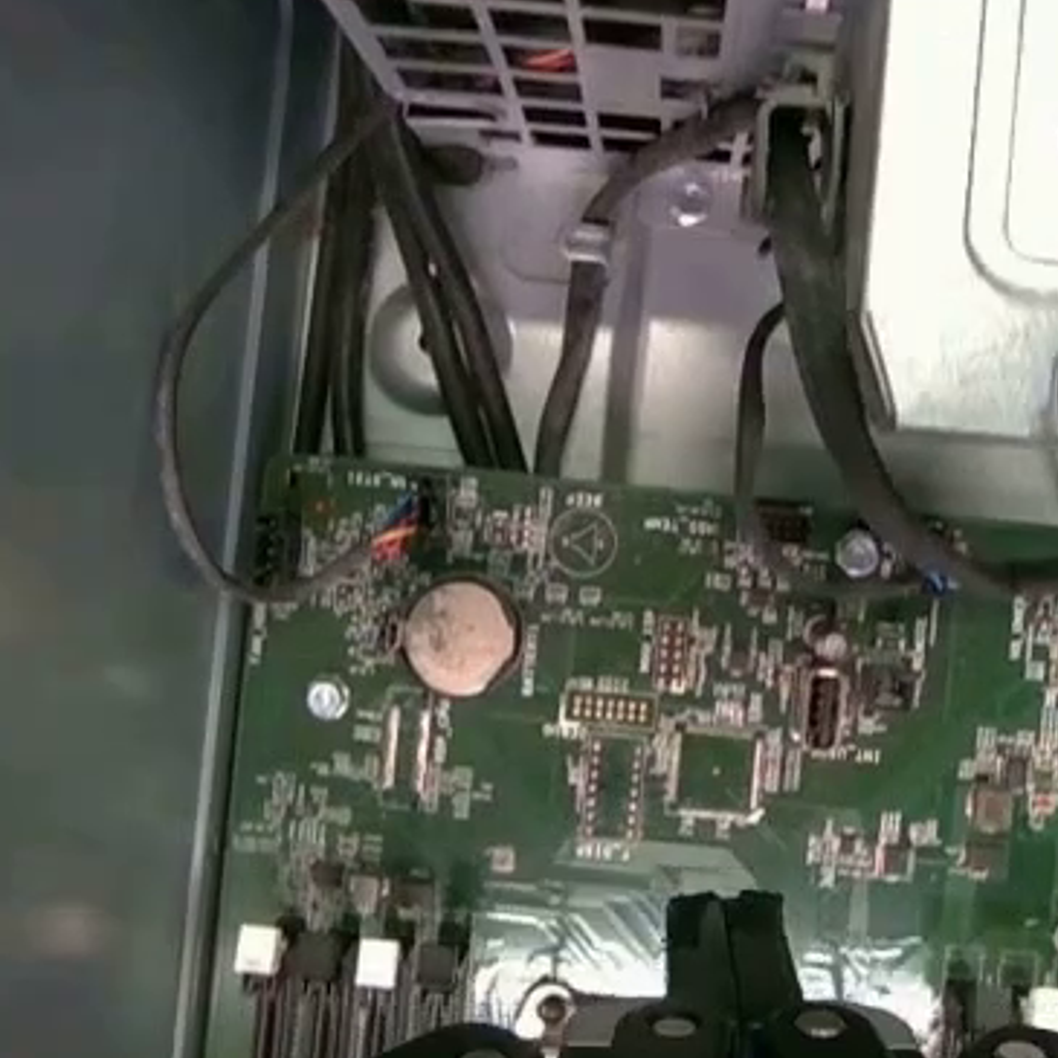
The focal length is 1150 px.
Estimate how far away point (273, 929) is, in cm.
19.4
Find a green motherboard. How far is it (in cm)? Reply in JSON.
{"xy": [1007, 708], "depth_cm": 21.3}
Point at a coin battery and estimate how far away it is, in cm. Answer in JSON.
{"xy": [459, 627], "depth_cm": 20.6}
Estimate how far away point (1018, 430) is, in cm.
13.2
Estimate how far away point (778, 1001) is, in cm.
12.0
